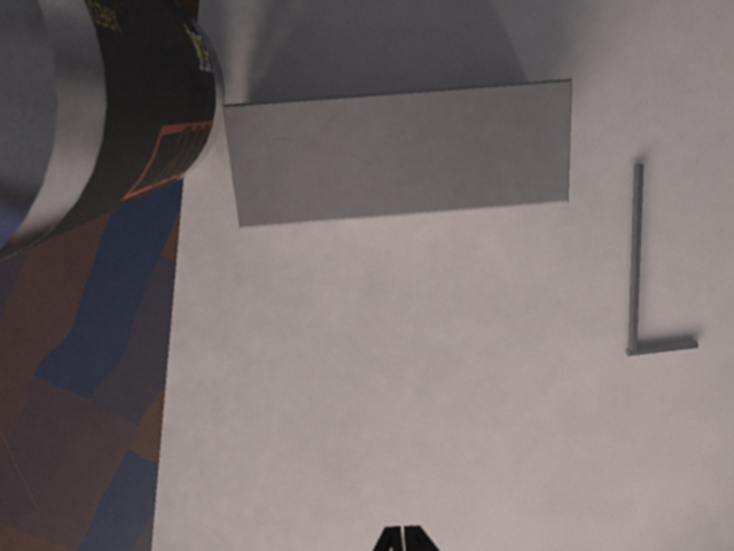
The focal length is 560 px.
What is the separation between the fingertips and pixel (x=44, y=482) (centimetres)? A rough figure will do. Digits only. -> 17
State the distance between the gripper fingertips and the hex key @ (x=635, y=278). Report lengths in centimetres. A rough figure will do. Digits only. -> 14
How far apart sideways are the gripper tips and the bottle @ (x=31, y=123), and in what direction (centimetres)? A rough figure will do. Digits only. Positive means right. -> -6
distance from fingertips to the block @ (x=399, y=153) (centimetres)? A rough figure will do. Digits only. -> 10
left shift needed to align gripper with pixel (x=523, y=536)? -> no
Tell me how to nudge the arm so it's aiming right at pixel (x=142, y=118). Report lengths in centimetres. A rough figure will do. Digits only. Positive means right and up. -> (-5, 10)
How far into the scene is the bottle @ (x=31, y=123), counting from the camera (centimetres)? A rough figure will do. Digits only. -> 8
